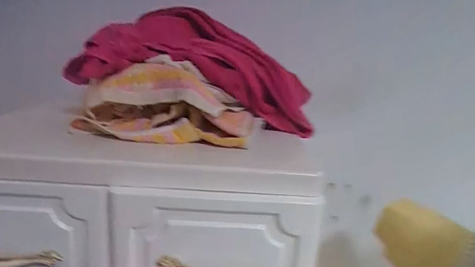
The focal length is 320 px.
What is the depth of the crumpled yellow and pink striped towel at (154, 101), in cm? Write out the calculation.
Opposite edges: (82, 107), (263, 122)
Real size ≈ 26.8 cm
Size in the image = √((263 − 82)² + (122 − 107)²) = 182 px
Distance = focal length × real size ÷ size in the image = 320 × 26.8 ÷ 182 = 47.1 cm
